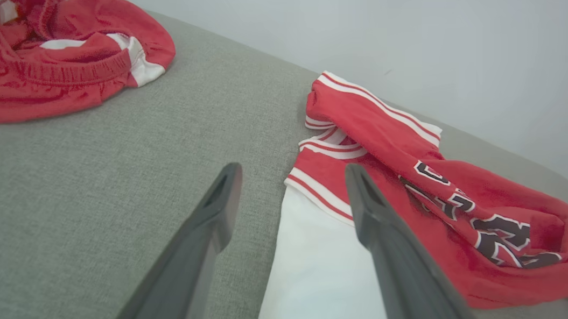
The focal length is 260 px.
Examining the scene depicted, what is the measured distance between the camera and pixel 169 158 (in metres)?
0.210

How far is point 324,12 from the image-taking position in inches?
21.93

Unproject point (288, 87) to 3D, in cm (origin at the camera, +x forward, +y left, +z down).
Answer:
(35.1, -0.6, -9.7)

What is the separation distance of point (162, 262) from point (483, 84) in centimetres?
78.1

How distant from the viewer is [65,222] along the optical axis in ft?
0.520

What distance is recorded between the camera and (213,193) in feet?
0.296

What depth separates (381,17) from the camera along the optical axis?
1.818ft

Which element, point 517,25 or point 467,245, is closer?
point 467,245

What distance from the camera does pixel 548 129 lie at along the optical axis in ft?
2.196

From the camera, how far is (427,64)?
1.975ft

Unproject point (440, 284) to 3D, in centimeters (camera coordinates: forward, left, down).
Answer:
(6.0, -3.7, 3.0)

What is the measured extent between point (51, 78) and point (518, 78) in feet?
2.795

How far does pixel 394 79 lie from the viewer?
0.631 metres

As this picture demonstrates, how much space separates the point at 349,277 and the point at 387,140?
0.129 m

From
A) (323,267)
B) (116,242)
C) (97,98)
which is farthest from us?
(97,98)

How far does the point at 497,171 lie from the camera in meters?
0.383

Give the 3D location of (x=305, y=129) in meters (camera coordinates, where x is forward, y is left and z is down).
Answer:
(0.289, -0.024, -0.033)

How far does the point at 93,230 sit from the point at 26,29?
9.32 inches

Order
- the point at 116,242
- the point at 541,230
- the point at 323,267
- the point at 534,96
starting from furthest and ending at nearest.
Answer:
the point at 534,96, the point at 541,230, the point at 323,267, the point at 116,242

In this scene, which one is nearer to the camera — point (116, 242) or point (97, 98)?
point (116, 242)

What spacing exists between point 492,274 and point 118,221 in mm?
293

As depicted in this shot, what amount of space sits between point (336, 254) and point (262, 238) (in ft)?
0.186

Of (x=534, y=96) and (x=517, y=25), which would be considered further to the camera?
(x=534, y=96)
